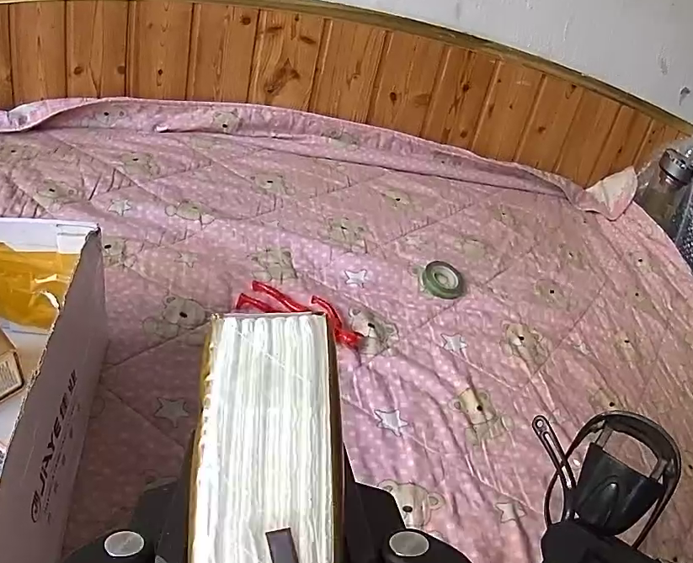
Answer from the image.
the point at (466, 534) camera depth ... 35 cm.
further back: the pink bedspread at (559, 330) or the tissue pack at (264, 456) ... The pink bedspread.
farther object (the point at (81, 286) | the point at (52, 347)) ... The point at (81, 286).
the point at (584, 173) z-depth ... 90 cm.
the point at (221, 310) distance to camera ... 47 cm.
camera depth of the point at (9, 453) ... 19 cm.
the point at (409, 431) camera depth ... 42 cm.
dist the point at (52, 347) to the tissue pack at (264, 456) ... 22 cm.
